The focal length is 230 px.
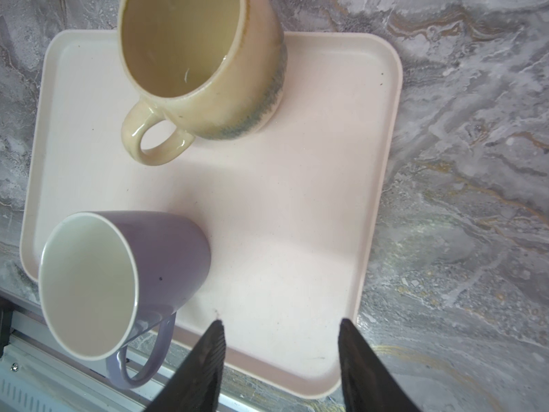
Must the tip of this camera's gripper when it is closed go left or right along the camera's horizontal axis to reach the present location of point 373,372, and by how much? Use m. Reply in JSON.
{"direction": "right", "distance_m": 0.027}

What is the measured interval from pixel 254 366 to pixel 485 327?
0.591 ft

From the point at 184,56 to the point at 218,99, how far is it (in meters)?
0.078

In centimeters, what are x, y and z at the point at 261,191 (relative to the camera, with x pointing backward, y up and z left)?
(-20.7, 1.2, 1.1)

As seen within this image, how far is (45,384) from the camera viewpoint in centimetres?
28.9

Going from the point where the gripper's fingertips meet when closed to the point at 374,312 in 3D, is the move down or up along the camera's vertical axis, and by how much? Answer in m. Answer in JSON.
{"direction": "down", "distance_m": 0.031}

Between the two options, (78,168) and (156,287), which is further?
(78,168)

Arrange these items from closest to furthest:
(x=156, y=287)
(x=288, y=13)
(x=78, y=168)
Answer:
(x=156, y=287) → (x=288, y=13) → (x=78, y=168)

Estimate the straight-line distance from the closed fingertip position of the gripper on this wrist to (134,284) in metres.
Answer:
0.095

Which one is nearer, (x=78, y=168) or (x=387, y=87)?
(x=387, y=87)

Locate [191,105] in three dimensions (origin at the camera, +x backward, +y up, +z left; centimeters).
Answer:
(-12.9, 5.3, 4.6)

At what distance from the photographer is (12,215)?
0.309 m

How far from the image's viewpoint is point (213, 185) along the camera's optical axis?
221mm

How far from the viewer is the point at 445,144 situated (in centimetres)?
16.8

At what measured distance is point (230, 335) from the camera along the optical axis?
8.56 inches

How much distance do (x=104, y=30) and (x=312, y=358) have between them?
0.366 m

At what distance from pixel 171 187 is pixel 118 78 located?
0.437 feet

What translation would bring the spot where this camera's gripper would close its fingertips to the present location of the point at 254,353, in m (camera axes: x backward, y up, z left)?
(-0.115, -0.075, 0.019)

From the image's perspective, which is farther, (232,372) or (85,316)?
(232,372)

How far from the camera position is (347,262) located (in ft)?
0.612

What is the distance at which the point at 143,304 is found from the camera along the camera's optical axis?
143 mm

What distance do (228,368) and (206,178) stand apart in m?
0.170

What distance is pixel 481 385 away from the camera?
0.537ft

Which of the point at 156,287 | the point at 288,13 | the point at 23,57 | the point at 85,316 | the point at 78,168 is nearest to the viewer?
the point at 156,287

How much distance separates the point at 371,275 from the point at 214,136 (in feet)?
0.512

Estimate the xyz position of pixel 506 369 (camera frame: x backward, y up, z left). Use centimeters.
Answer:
(-15.9, -10.7, -16.2)

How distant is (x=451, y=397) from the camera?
169mm
